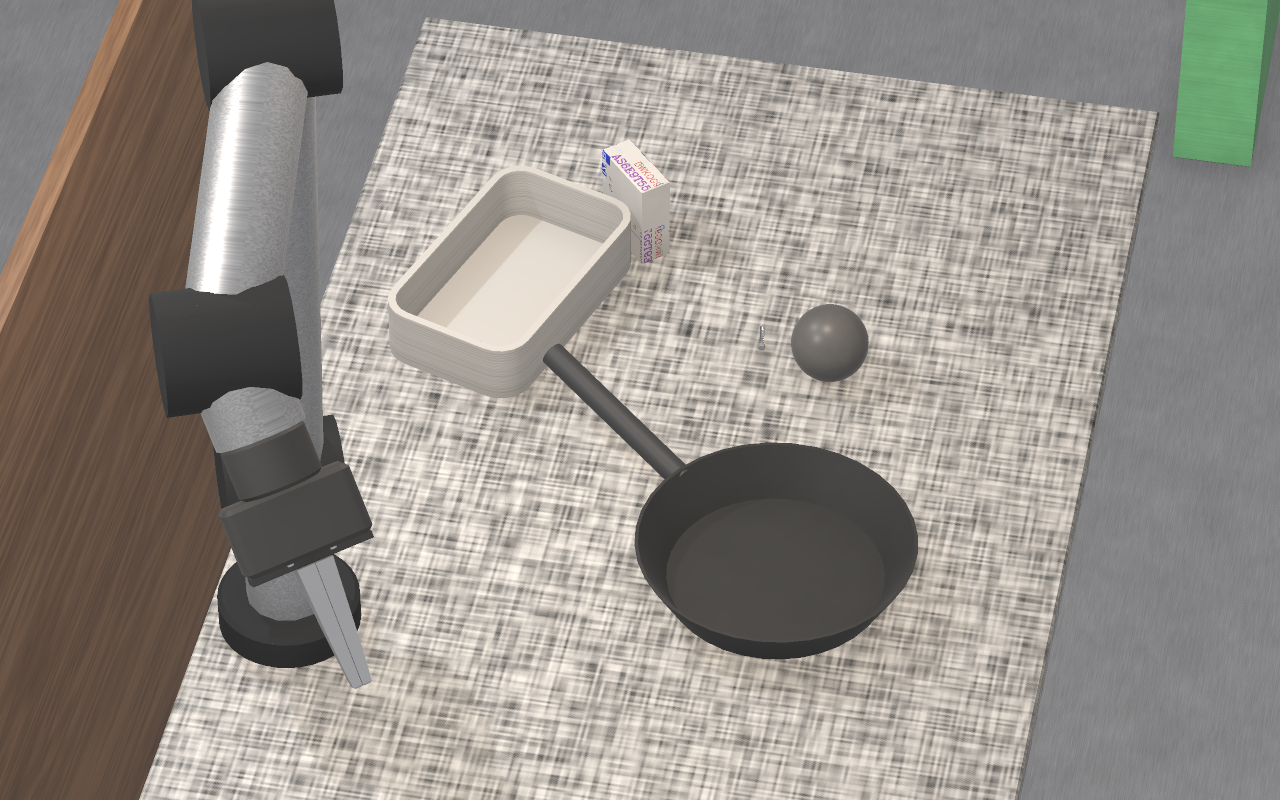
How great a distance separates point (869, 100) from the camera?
5089 mm

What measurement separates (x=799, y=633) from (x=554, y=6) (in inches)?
75.97

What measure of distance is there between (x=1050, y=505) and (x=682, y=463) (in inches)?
12.61

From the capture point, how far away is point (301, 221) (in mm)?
4174

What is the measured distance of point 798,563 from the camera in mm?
4638

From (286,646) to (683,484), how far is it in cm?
38.1

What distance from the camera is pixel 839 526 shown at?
4.671 meters

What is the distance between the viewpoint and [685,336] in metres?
4.852

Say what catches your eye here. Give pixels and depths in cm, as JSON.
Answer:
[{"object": "box", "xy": [640, 198], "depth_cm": 487.0}, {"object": "bin", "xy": [509, 281], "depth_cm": 490.1}]

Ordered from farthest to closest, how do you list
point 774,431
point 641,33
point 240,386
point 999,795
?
point 641,33
point 774,431
point 999,795
point 240,386

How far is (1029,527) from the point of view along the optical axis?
4676mm

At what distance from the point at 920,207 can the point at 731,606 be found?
0.546 m

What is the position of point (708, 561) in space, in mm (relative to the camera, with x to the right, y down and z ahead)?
(58, 138, 4640)

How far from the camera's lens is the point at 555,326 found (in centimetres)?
480.9

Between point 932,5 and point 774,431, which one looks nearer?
point 774,431

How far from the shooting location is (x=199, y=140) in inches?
200.62

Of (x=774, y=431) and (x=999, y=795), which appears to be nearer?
(x=999, y=795)

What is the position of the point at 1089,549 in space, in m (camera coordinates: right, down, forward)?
(0.472, 0.157, 5.721)
